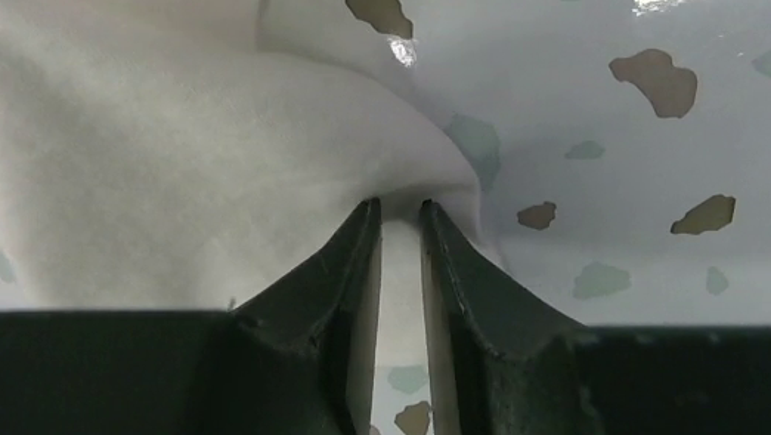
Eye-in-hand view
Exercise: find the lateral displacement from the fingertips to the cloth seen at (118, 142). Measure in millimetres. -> left by 64 millimetres
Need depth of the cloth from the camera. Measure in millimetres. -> 132 millimetres
